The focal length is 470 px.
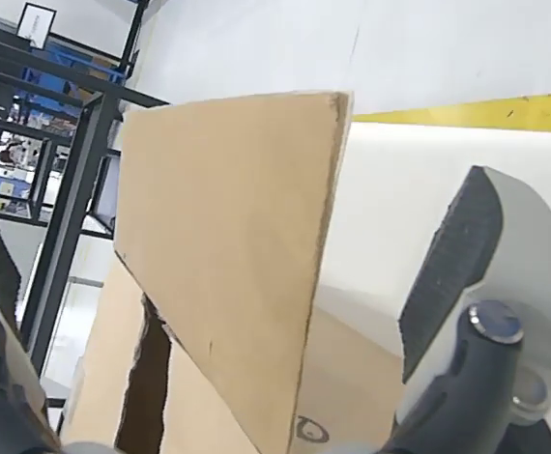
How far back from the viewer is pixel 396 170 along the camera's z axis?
371 millimetres

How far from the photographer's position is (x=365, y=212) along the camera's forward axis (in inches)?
15.54

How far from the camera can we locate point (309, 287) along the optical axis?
0.142 meters

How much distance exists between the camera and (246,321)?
176 millimetres

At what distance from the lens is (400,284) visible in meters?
0.349

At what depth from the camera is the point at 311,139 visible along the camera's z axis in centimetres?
14.3

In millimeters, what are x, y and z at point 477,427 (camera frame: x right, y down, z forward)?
(26, 26, 66)

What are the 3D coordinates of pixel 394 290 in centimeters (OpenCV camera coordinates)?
(8.5, 4.7, 35.4)

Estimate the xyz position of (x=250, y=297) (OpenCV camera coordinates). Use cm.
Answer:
(-0.9, 2.6, 17.4)

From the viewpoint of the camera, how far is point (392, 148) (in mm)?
379

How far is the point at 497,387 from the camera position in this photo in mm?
69

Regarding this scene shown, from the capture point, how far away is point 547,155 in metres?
0.262
